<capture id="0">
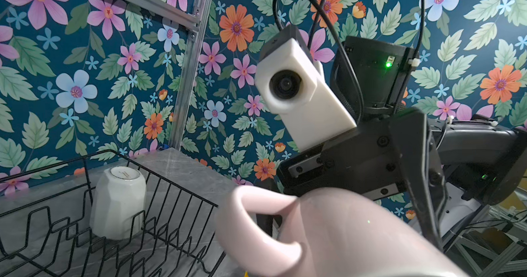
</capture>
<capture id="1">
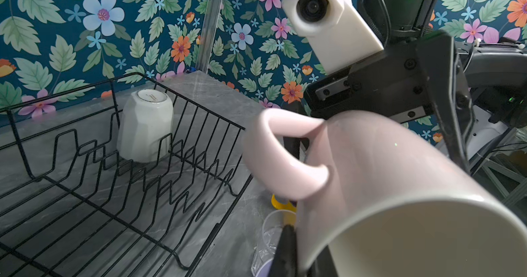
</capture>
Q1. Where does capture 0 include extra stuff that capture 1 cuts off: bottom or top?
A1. top

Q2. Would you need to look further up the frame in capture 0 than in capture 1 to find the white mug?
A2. no

